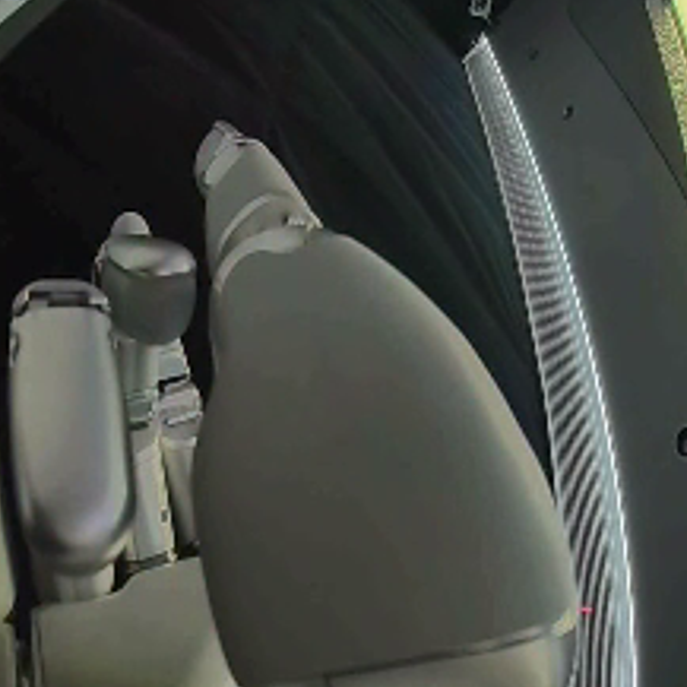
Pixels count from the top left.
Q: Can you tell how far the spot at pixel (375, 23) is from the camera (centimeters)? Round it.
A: roughly 180 centimeters
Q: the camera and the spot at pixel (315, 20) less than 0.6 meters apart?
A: no
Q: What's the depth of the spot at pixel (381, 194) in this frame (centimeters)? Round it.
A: roughly 112 centimeters
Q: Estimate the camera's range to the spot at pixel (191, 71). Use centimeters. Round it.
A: roughly 75 centimeters
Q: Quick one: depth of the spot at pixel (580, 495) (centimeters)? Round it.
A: roughly 131 centimeters
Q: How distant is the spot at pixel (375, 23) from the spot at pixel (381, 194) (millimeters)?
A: roughly 1107 millimeters
